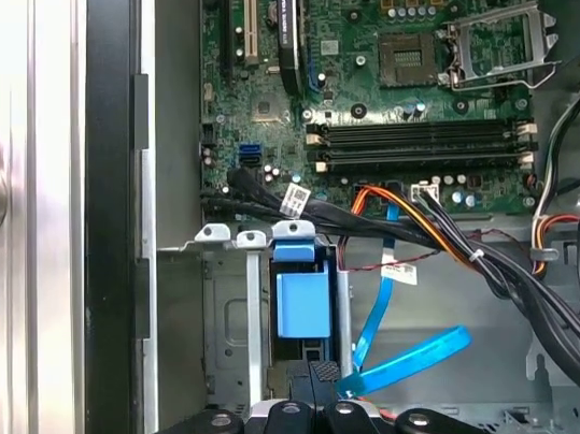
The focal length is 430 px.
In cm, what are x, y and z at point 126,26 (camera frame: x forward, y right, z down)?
(17.1, -6.6, -7.8)

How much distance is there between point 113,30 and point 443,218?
205 millimetres

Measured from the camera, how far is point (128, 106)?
0.168 meters

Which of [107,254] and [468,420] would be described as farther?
[468,420]

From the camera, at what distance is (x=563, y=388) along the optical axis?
0.291 metres

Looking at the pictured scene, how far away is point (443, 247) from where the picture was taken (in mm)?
258

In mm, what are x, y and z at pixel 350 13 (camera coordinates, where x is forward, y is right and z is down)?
(326, 46, -156)

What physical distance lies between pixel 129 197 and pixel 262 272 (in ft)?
0.205

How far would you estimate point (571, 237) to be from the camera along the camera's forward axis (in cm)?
26.1

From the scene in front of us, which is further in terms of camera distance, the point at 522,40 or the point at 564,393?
the point at 522,40

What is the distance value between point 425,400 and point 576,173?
0.202m

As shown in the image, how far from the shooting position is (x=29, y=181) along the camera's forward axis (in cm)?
35.6

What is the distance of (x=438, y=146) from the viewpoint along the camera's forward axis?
309 mm

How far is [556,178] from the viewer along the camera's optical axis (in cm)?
30.3

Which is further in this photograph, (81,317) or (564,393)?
(81,317)

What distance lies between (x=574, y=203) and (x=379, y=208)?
0.146 meters

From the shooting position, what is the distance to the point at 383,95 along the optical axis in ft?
1.052

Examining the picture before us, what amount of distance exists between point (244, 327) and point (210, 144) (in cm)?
14.2

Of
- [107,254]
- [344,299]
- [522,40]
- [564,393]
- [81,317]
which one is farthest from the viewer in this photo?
[81,317]

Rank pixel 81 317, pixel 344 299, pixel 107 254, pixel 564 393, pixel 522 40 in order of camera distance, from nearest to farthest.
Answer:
1. pixel 107 254
2. pixel 344 299
3. pixel 564 393
4. pixel 522 40
5. pixel 81 317

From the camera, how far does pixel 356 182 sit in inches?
12.32

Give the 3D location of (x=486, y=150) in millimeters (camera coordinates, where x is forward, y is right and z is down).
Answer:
(302, 139, -47)
